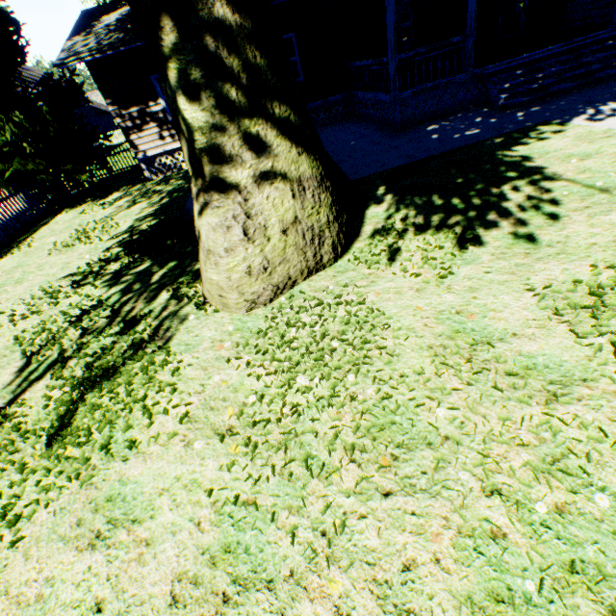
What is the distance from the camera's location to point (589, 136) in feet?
21.4

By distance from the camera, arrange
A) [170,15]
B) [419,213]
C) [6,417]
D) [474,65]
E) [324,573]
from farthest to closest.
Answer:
1. [474,65]
2. [419,213]
3. [6,417]
4. [170,15]
5. [324,573]

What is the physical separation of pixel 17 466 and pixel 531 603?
461cm

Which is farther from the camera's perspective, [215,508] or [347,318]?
[347,318]

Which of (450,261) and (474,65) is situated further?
(474,65)

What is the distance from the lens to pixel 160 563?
232cm

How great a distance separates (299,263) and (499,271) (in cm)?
265

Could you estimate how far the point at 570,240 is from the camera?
13.4ft

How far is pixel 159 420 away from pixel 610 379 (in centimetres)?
429

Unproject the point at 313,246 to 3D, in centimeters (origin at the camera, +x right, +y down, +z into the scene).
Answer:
(8, -92, 464)

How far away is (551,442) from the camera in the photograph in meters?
2.33

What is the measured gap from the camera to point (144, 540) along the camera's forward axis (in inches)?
97.3

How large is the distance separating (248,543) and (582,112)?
11353 millimetres

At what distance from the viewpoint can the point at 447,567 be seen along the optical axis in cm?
194

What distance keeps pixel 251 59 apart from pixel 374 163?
5.73 meters

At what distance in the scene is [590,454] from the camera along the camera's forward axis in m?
2.16

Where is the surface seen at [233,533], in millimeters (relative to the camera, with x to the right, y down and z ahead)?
(-572, 1730, 2361)

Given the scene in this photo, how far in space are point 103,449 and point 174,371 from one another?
41.2 inches

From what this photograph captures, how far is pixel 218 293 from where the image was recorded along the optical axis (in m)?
4.48

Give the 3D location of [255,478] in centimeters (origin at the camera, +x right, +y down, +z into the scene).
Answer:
(-44, 142, 256)

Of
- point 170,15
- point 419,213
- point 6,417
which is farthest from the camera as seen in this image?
point 419,213

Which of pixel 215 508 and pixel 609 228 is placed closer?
pixel 215 508

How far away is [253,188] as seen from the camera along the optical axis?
408cm
